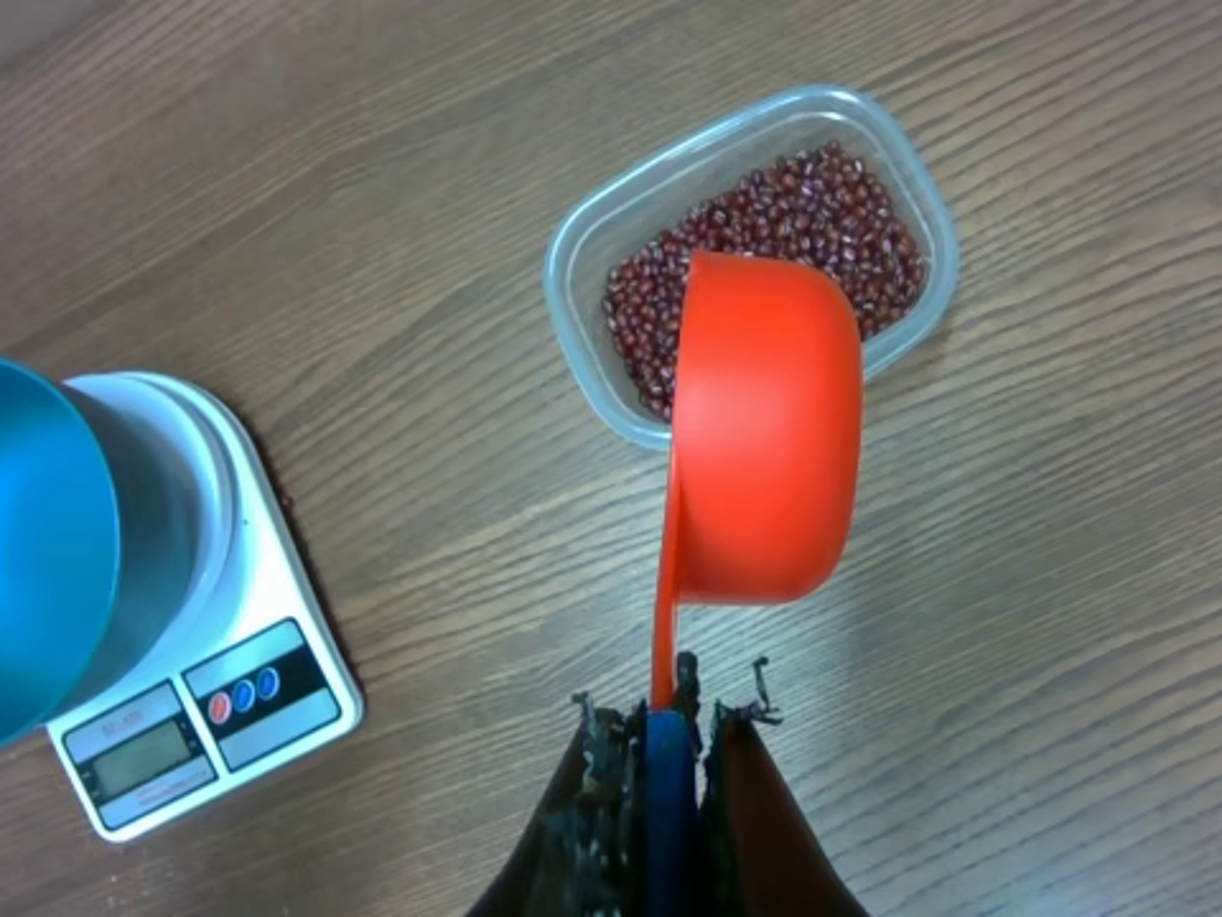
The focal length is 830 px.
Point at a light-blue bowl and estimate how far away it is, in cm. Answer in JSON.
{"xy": [36, 505], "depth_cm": 40.3}
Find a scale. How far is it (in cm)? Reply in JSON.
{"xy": [235, 699], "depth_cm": 40.1}
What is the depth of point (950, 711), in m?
0.37
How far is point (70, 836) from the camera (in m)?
0.43
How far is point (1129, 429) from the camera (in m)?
0.37
